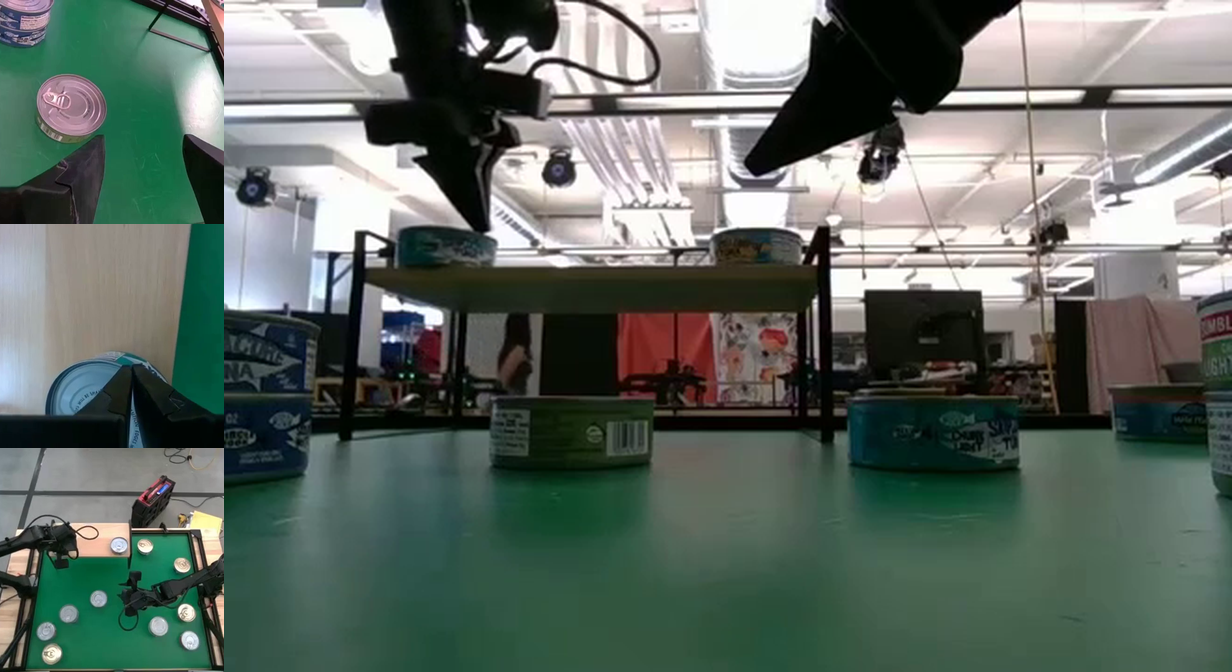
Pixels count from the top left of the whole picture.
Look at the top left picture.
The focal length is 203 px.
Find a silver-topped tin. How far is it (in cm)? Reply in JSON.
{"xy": [69, 106], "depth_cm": 24.7}
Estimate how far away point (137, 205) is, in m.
0.260
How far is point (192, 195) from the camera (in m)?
0.308
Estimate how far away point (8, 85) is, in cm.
25.5
